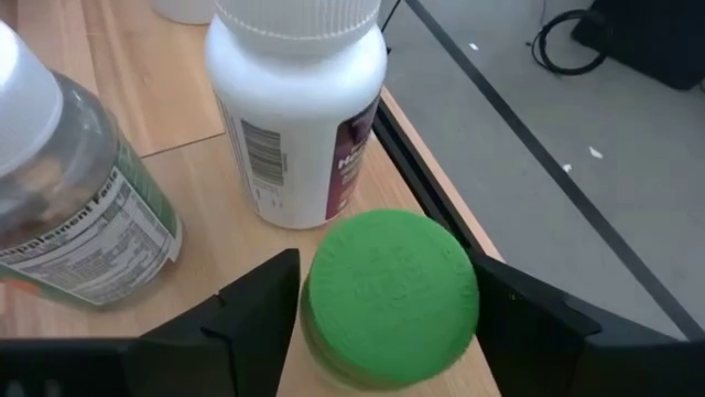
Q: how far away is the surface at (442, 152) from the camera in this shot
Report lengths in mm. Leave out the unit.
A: 1309
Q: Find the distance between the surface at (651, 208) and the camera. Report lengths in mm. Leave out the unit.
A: 1293
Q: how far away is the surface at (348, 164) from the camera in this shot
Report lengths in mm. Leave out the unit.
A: 151
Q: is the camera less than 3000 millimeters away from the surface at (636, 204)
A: Yes
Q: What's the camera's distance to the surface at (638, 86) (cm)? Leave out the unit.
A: 160.4
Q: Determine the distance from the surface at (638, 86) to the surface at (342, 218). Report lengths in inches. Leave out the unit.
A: 78.6
